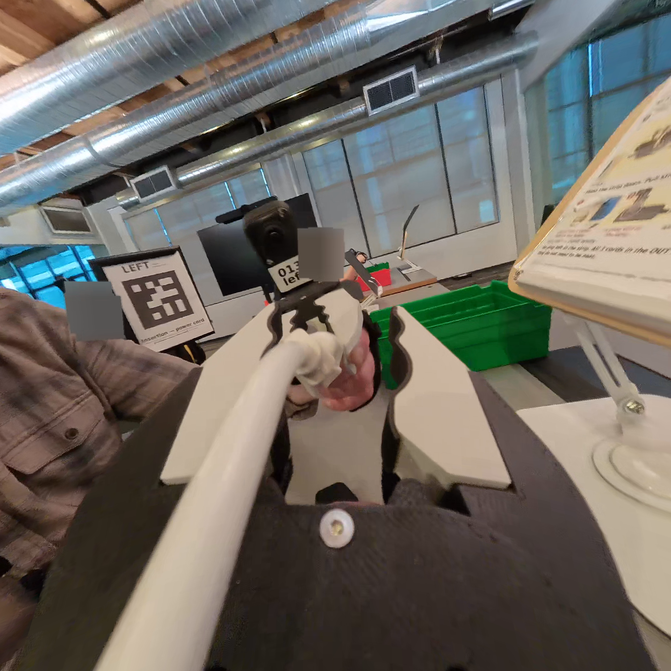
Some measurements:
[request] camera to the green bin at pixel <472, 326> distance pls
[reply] 44.3 cm
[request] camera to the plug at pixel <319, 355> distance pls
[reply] 12.2 cm
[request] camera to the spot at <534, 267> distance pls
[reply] 29.6 cm
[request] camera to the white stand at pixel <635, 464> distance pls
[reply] 24.1 cm
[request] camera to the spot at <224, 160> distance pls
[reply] 432.8 cm
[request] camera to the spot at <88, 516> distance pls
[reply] 5.4 cm
